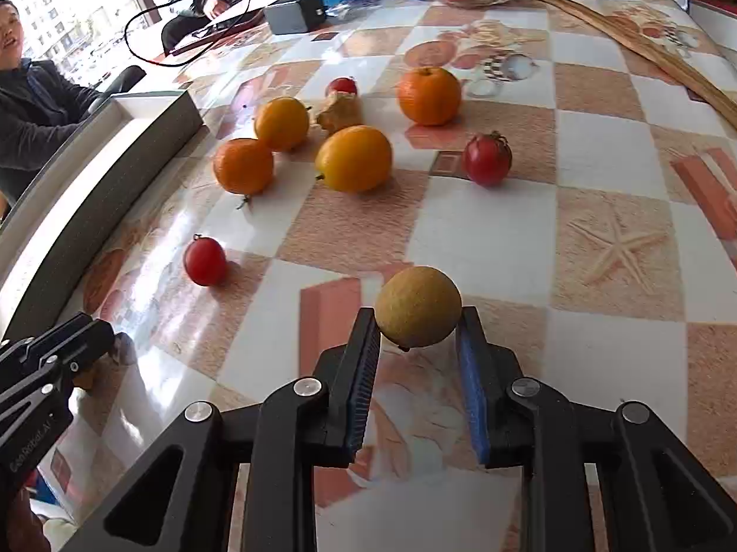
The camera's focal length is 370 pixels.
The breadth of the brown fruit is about 2.6 cm.
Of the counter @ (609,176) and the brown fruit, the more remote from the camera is the counter.
